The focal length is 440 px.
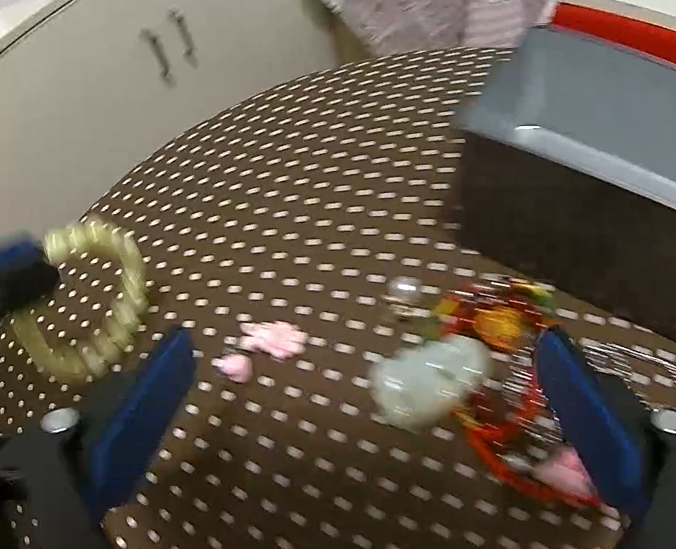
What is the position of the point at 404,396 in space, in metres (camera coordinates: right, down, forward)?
(0.023, 0.045, 0.156)

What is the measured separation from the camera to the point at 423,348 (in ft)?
0.578

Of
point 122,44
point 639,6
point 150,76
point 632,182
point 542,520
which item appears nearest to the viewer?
point 542,520

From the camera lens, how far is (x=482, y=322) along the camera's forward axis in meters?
0.167

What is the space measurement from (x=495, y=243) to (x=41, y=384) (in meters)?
0.234

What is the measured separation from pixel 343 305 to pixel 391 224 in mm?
48

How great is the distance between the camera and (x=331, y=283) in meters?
0.201

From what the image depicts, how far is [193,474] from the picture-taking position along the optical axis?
0.526ft

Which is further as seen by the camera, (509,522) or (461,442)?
(461,442)

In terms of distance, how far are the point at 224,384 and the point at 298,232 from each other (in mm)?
84

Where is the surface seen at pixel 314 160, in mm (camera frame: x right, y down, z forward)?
(-14, -64, 246)

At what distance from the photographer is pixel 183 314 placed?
0.669 feet

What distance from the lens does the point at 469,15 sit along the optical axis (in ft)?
2.404

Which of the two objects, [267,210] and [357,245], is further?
[267,210]

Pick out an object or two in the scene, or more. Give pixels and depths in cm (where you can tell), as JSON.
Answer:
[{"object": "bracelet", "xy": [106, 300]}, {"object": "cream cabinet", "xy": [92, 99], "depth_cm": 60.1}, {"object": "pale jade pendant", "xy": [429, 379], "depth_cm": 15.6}, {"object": "round table", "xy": [335, 142], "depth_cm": 25.2}]

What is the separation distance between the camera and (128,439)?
7.9 cm

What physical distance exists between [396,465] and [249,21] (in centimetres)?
91.8

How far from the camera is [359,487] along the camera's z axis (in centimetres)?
15.0
